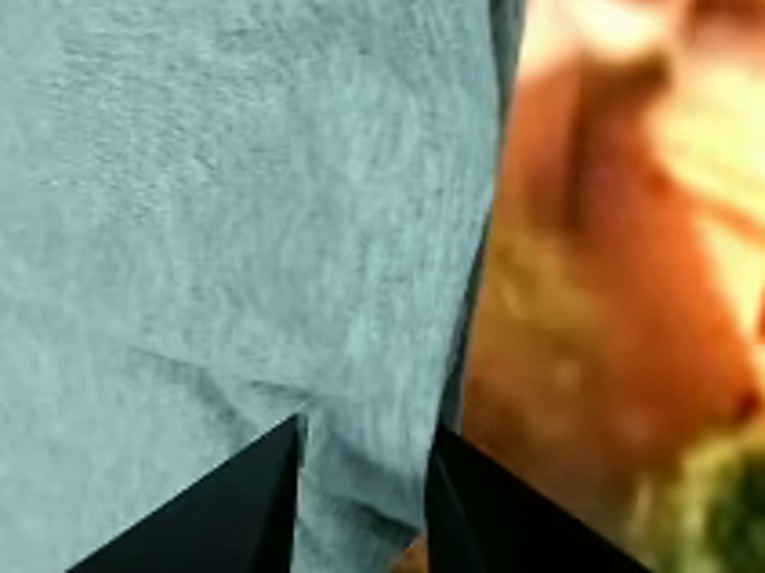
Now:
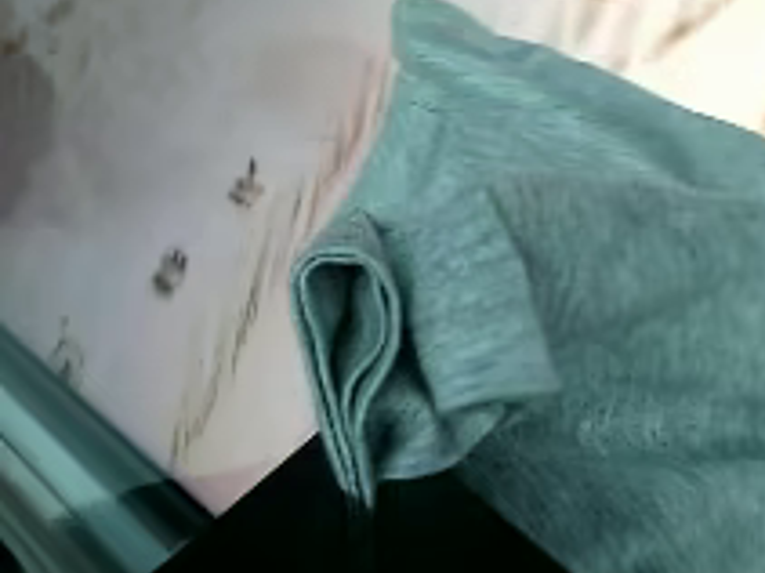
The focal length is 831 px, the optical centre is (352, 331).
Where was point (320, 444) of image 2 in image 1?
on the gripper
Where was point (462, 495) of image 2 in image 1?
on the gripper
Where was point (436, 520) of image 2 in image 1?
on the gripper
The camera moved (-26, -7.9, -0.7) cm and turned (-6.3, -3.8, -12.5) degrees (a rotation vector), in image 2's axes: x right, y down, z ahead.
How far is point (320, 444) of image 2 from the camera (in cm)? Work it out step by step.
In image 1: it moves with the camera, so can't triangulate
Estimated depth ≈ 17.9 cm
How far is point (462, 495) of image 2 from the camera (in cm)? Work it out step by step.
In image 1: it moves with the camera, so can't triangulate
Estimated depth ≈ 15.3 cm
